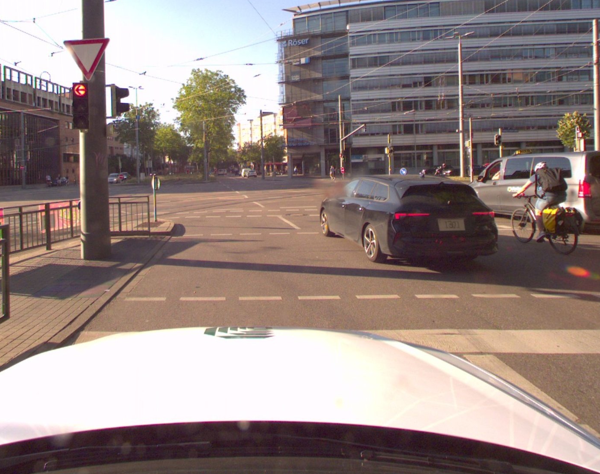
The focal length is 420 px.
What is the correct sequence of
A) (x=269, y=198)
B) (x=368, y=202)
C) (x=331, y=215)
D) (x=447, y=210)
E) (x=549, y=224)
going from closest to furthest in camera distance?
(x=447, y=210)
(x=368, y=202)
(x=549, y=224)
(x=331, y=215)
(x=269, y=198)

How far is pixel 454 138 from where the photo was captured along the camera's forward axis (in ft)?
199

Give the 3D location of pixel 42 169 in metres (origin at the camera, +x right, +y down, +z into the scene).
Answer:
(-45.18, -11.20, 66.36)

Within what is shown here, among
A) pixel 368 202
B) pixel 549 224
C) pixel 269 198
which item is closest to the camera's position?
pixel 368 202

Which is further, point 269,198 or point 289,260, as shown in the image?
point 269,198

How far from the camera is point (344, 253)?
7.92 meters

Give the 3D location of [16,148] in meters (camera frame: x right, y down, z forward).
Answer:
(-41.36, -12.25, 54.16)

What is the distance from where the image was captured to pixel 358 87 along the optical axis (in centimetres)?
5959

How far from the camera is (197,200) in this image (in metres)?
21.8

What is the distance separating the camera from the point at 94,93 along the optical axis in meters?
6.71

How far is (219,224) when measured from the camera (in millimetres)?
11834

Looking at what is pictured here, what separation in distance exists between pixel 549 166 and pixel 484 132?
57.8 metres

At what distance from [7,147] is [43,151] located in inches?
331

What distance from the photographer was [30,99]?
66.2 m

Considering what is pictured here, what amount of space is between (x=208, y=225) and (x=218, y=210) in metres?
4.39

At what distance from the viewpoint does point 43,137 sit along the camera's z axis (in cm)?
6569

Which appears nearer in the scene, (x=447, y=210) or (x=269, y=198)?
(x=447, y=210)

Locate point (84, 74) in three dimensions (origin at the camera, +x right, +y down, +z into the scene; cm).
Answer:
(-383, -279, 658)

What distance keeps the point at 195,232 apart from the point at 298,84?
2228 inches

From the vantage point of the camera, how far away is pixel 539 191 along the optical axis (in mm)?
8424

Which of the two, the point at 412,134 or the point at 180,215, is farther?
the point at 412,134

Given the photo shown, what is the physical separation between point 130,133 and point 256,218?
6108 centimetres

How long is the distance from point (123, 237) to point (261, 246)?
11.6 feet
